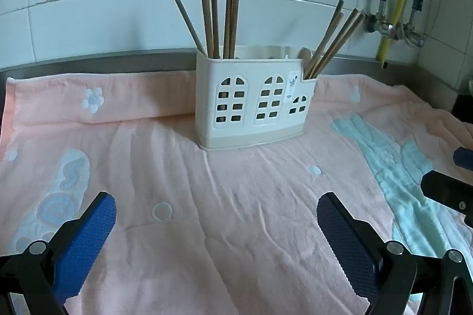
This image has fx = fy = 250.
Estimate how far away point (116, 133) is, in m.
0.39
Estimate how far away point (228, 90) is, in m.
0.33
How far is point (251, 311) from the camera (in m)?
0.18
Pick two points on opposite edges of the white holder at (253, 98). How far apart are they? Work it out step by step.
True size ≈ 15.6 cm
Edge pixels: (255, 46), (255, 144)
Apparent size = 144 − 46 = 98 px
